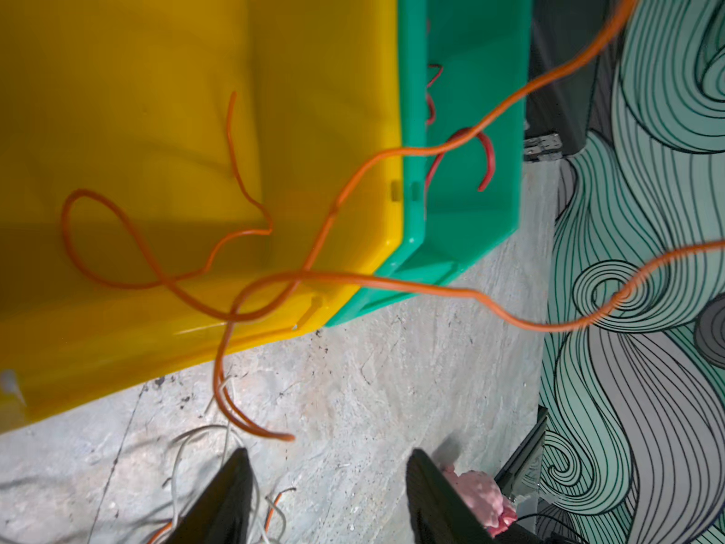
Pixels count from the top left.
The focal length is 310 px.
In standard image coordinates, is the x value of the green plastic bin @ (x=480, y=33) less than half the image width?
No.

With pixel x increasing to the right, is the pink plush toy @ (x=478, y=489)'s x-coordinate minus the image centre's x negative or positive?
Positive.

